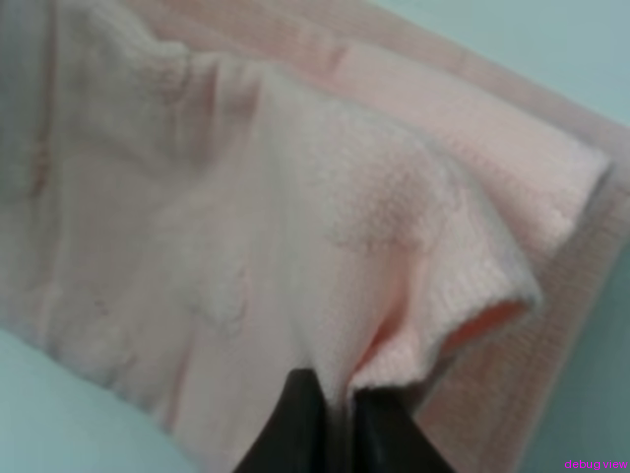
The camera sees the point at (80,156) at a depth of 19cm.
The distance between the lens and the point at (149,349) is 19cm.
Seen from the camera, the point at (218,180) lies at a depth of 18cm.
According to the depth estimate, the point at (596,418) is 17cm from the camera.
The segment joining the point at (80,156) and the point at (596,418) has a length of 17cm.
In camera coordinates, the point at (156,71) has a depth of 17cm.
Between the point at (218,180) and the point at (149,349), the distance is 6cm.
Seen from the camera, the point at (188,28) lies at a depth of 18cm.
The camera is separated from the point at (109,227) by 19cm.
